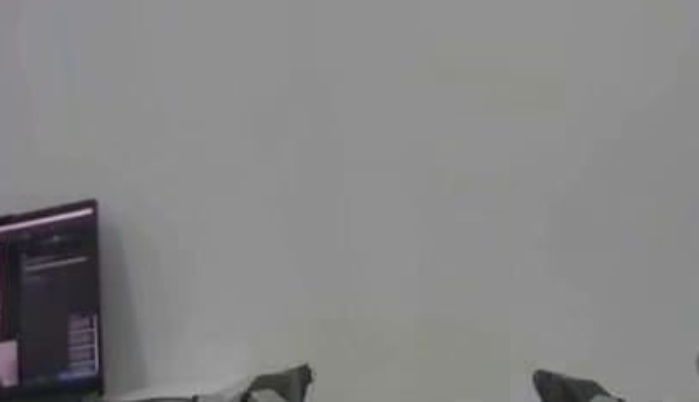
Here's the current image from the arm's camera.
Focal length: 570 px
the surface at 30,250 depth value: 80.4 cm.
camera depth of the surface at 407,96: 70.1 cm.
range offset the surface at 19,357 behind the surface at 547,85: 12.5 cm.
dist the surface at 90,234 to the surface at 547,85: 61.0 cm.
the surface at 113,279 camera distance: 80.5 cm.
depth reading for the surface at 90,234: 78.0 cm.
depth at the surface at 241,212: 75.6 cm.
